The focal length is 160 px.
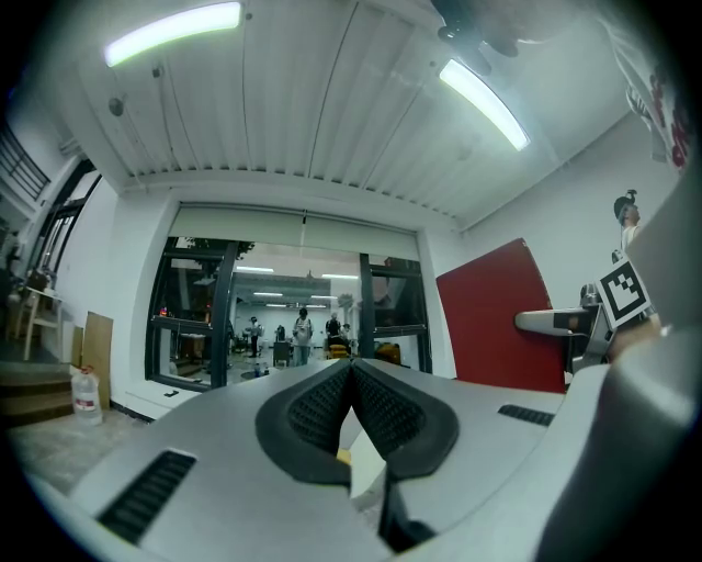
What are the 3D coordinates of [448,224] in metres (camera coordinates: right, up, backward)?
(1.855, 1.035, -2.803)

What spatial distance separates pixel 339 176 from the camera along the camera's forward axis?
206.4 centimetres

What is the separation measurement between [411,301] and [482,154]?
2.36m

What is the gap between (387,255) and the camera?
245.2cm

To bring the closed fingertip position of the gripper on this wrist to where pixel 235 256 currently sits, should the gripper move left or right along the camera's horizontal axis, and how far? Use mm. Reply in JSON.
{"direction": "left", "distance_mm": 1482}

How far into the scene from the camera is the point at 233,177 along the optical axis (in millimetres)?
1706

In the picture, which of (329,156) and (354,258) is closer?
(329,156)

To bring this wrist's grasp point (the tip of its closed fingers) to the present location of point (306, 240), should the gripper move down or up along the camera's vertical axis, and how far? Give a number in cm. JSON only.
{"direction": "up", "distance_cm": 55.3}

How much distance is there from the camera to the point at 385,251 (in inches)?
96.67

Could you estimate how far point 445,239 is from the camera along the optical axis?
2.73 meters

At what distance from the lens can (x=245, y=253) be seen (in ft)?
6.92

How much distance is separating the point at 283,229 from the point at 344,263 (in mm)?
991

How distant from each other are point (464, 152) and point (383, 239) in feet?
5.57

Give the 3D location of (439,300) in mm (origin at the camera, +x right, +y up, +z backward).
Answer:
(1298, -312, -2242)

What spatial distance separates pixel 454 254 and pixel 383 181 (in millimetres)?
1784

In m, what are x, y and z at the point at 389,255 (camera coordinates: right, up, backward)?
(0.602, 0.361, -2.465)

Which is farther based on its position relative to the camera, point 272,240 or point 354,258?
point 354,258

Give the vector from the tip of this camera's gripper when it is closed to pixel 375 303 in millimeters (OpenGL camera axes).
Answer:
(345, -289, -2161)

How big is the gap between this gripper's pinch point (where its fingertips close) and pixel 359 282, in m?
2.22

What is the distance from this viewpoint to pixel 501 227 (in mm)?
2246

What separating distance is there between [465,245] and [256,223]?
145.46 inches

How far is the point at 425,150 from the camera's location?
5.449ft

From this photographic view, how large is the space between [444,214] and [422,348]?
8.125 ft

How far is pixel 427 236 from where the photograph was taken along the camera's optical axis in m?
2.56

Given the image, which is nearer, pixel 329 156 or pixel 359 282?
pixel 329 156
